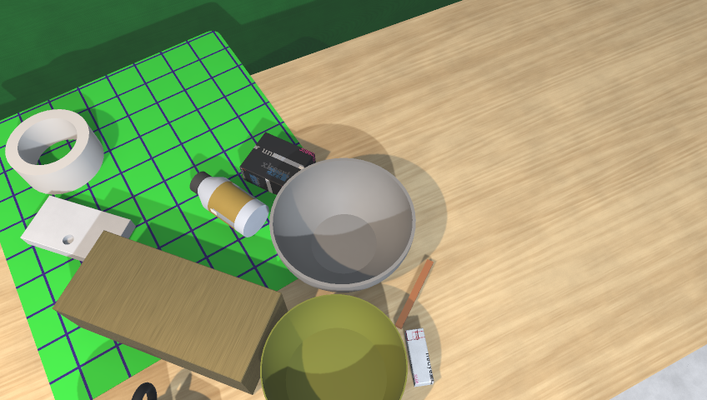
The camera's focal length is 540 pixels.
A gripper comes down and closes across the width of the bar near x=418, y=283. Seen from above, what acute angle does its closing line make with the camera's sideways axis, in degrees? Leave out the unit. 28
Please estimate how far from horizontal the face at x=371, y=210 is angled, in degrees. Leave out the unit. 41
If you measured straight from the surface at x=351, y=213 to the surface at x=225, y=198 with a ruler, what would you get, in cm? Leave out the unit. 16.0
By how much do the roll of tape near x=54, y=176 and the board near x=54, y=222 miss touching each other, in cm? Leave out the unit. 1.2
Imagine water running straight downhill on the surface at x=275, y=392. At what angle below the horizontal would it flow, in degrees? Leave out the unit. 70
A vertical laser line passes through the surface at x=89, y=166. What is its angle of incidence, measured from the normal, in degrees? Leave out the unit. 90
